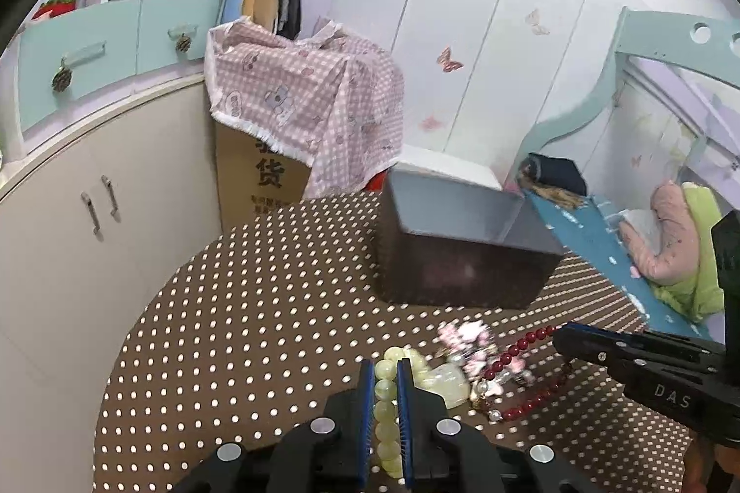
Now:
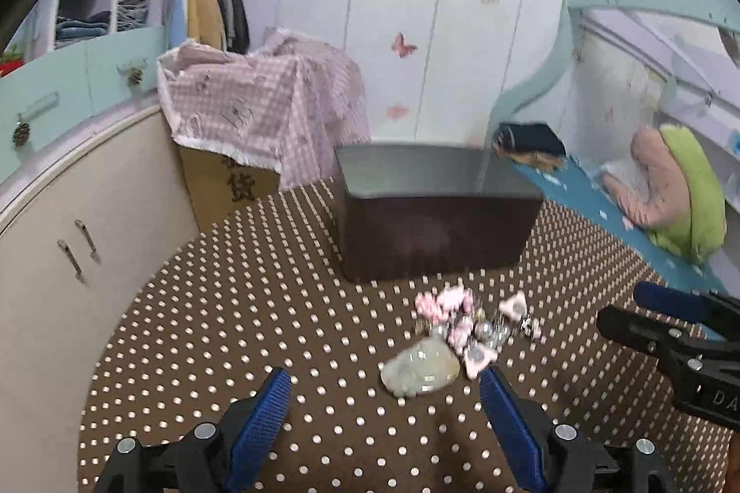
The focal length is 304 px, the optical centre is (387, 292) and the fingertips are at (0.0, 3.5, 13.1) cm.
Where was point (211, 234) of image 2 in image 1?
[254, 229]
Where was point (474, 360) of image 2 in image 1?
[480, 390]
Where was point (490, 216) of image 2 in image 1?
[519, 266]
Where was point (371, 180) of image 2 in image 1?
[419, 215]
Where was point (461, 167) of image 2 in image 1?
[496, 214]
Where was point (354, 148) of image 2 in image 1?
[404, 175]
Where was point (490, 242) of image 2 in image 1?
[509, 286]
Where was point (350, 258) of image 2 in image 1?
[389, 282]
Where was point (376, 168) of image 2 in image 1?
[424, 204]
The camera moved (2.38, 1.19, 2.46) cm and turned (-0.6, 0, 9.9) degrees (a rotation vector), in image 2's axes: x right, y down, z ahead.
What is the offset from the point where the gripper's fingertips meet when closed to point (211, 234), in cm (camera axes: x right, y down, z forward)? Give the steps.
In image 1: (254, 229)
Lens distortion: too large to triangulate
Depth by eye ≈ 23.6 cm
Right of the camera ≈ -15.8 cm
Down from the camera ≈ -5.1 cm
Offset = (right, down, depth) - fingertips = (-15.8, -5.1, 23.6) - (0.0, 3.5, 13.1) = (-15.8, -8.6, 10.5) cm
Is that point where the fingertips would close? no
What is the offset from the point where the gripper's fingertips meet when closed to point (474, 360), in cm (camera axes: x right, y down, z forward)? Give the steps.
In image 1: (480, 390)
Lens distortion: too large to triangulate
Depth by eye ≈ 16.5 cm
Right of the camera ≈ 4.9 cm
Down from the camera ≈ 3.9 cm
Offset = (right, down, depth) - fingertips = (4.9, 3.9, 16.5) - (0.0, 3.5, 13.1) = (4.9, 0.4, 3.4) cm
Is that point where the fingertips would close? no
